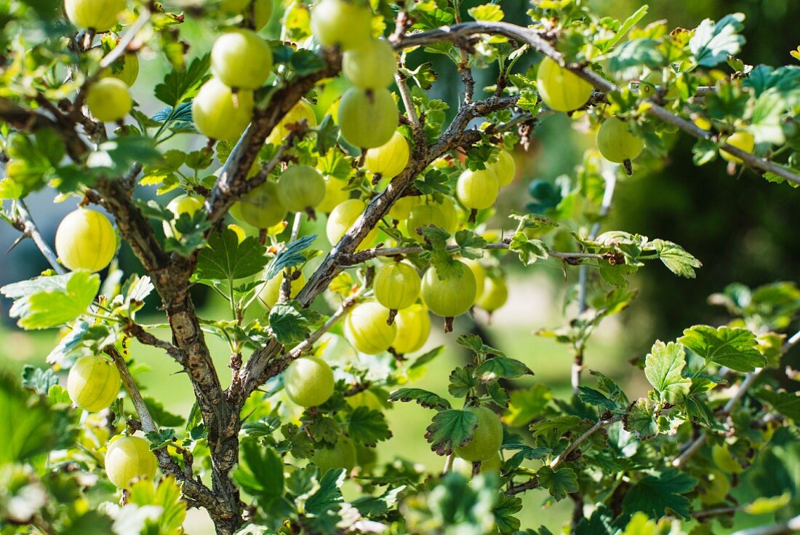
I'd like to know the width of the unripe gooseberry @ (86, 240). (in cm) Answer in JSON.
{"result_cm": 1.8}
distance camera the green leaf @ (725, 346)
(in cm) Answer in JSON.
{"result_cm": 35.1}
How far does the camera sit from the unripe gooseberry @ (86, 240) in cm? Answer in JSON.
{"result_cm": 30.9}
